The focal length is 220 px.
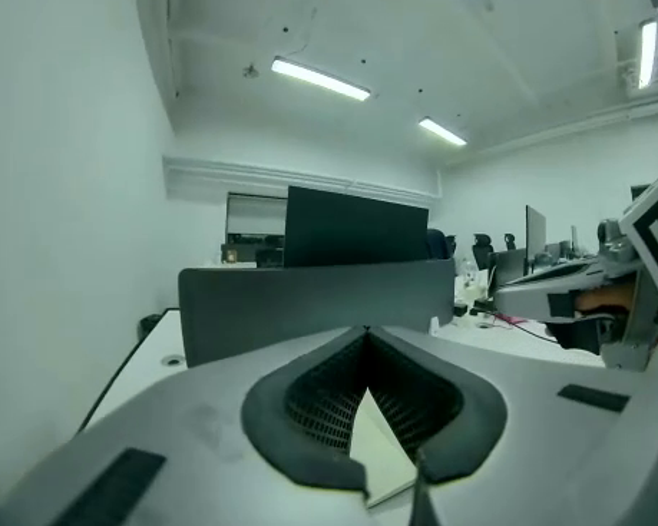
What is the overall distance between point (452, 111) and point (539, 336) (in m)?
3.99

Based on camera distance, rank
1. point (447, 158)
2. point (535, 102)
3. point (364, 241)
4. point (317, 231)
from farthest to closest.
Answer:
point (447, 158) > point (535, 102) > point (364, 241) > point (317, 231)

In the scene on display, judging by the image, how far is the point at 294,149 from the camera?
123.28 inches

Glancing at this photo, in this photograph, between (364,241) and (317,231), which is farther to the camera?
(364,241)

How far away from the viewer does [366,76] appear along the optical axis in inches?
90.57

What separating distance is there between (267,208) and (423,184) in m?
3.28

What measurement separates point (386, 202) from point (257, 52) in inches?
108.47

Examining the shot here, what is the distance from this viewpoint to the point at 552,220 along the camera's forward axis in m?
2.39

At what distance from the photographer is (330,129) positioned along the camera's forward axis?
130.21 inches

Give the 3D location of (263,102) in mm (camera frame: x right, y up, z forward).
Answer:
(-1159, 2518, 2859)

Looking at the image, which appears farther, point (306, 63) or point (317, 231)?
point (306, 63)

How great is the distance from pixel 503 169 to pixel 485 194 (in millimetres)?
610

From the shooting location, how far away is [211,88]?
2475 millimetres

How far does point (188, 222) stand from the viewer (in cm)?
285.1

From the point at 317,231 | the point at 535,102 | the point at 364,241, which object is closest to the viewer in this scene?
the point at 317,231

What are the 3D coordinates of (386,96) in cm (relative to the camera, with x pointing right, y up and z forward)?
(84.9, 261.4, 268.2)

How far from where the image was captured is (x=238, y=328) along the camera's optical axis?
453 mm

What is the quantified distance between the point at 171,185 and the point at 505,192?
18.276 ft

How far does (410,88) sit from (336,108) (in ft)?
4.21

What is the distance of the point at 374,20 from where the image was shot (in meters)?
1.40

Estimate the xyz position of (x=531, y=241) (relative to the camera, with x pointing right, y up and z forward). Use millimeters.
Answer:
(854, 55, 684)

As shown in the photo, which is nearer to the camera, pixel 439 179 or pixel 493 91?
pixel 493 91

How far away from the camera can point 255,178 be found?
117.03 inches
